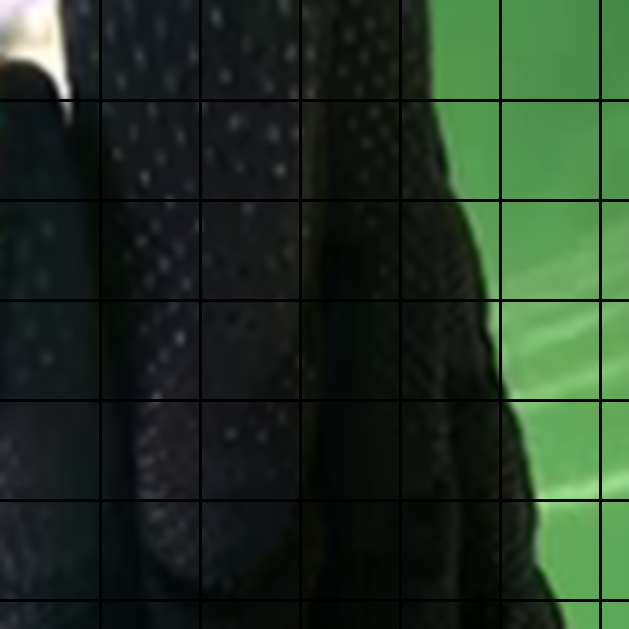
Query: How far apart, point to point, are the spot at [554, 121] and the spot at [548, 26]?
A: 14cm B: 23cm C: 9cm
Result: C
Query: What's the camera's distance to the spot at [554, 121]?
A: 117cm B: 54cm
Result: A
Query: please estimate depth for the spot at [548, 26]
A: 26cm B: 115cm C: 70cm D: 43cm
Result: B
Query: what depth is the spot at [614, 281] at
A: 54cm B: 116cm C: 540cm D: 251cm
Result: B
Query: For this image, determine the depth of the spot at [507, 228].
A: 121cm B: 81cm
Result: A
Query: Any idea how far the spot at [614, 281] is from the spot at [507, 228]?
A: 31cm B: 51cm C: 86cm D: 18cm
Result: D
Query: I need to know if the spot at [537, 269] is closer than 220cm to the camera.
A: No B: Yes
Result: B
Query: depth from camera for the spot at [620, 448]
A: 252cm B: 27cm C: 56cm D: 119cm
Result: D
